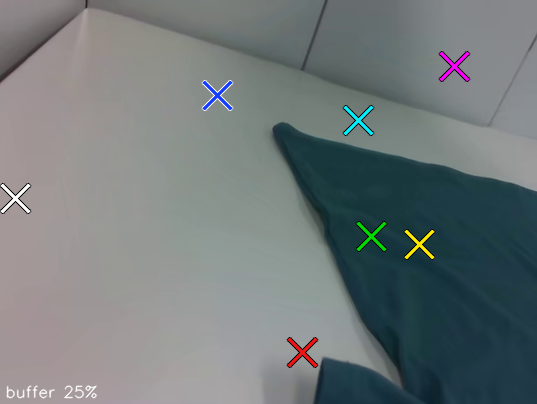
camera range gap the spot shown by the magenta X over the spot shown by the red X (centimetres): 65
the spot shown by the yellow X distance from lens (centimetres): 46
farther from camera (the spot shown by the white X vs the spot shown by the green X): spot shown by the green X
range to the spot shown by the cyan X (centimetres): 77
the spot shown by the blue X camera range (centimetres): 67
